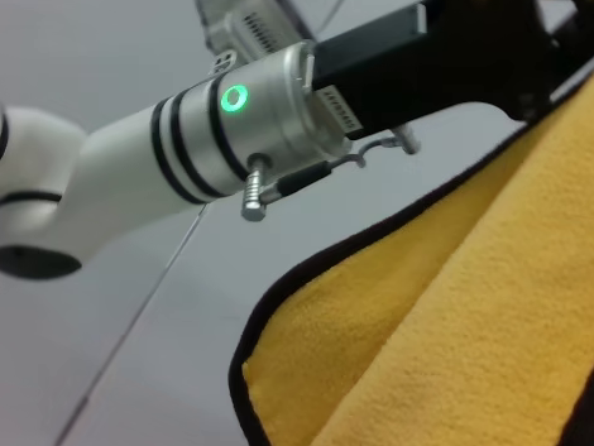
Prompt: camera to the point at (284, 42) distance pls
Report lengths in inches. A rough figure will do. Spell it out.
Response: Seventeen inches

Prompt: Tell me how far into the scene the point at (219, 349) sits, measured from the camera. Report lengths in inches. A rough figure will do. Spell it out.
Response: Twenty-four inches

Prompt: farther from camera: the point at (106, 233) or the point at (556, 38)?
Response: The point at (106, 233)

Prompt: Depth of the point at (368, 210) from the viewer, in inches? A rough figure will do. Spell it out.
Response: Twenty-six inches

Prompt: Is the point at (92, 264) more in the foreground than the point at (168, 167)?
Response: No

Prompt: How far is the point at (556, 38) located from the point at (92, 264), in inches? A rough figure will do. Spell it out.
Response: Fifteen inches

